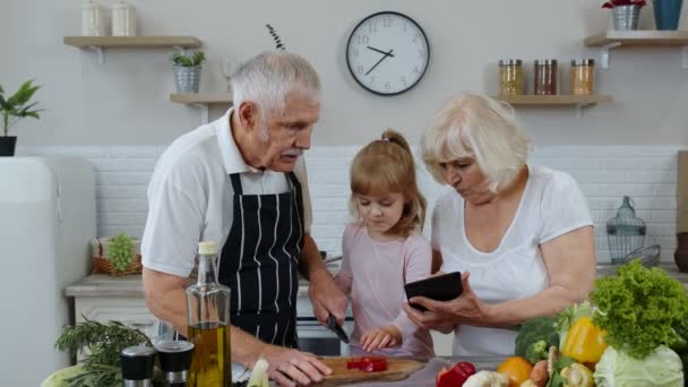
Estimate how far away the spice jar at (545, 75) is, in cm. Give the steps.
Opposite edges: (545, 59), (545, 95)
Real size ~ 18.6 cm
Size in the image = 95 - 59 = 36 px
Focal length ~ 810 px
Distance from the camera = focal length * real size / size in the image = 810 * 18.6 / 36 = 418.5 cm
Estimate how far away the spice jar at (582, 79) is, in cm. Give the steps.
Opposite edges: (582, 58), (582, 95)
Real size ~ 19.0 cm
Size in the image = 95 - 58 = 37 px
Distance from the camera = focal length * real size / size in the image = 810 * 19.0 / 37 = 415.9 cm
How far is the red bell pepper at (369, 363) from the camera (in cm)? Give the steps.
Opposite edges: (346, 363), (387, 364)
Real size ~ 9.8 cm
Size in the image = sqrt((387 - 346)**2 + (364 - 363)**2) = 41 px
Distance from the camera = focal length * real size / size in the image = 810 * 9.8 / 41 = 193.6 cm
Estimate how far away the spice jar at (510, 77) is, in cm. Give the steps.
Opposite edges: (510, 59), (510, 96)
Real size ~ 19.3 cm
Size in the image = 96 - 59 = 37 px
Distance from the camera = focal length * real size / size in the image = 810 * 19.3 / 37 = 422.5 cm
